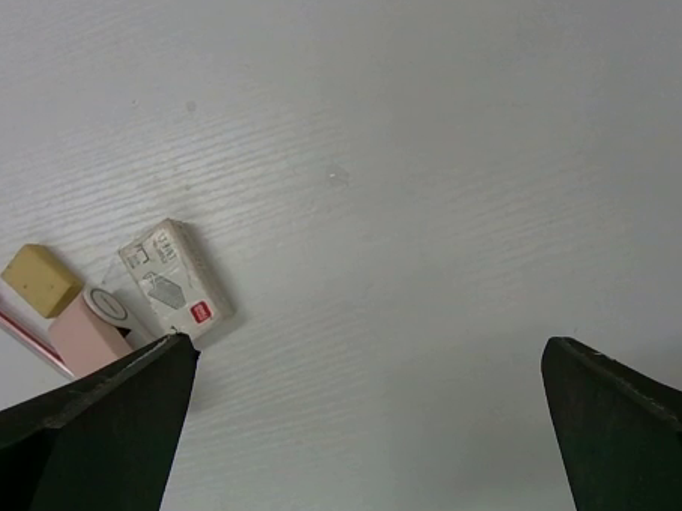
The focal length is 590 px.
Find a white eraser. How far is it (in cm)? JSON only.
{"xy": [175, 281], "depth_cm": 27.3}
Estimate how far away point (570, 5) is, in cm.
27.0
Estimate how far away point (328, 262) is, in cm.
28.1
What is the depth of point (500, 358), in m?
0.271
